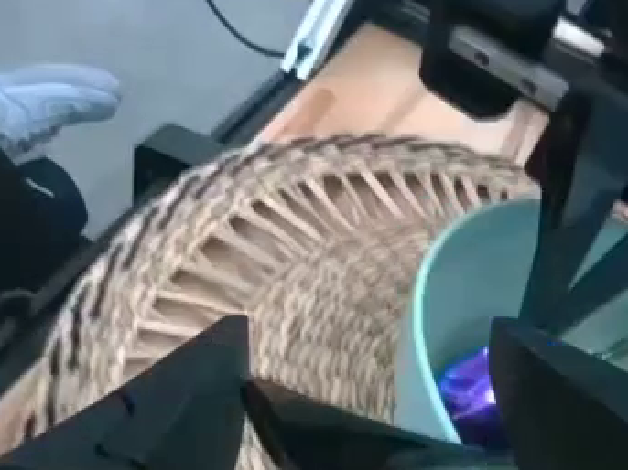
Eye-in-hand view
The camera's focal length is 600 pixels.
- the surface at (185, 150) camera range (centimetres): 31.5
- the surface at (86, 403) depth from viewpoint (centimetres): 21.6
- depth to the surface at (561, 260) (centimetres): 18.4
- estimated depth of the surface at (143, 251) (centimetres): 26.3
- camera-to-surface at (114, 311) distance (centimetres): 24.3
- the surface at (462, 293) depth (centimetres): 23.5
- the surface at (306, 392) z-depth (centimetres): 24.1
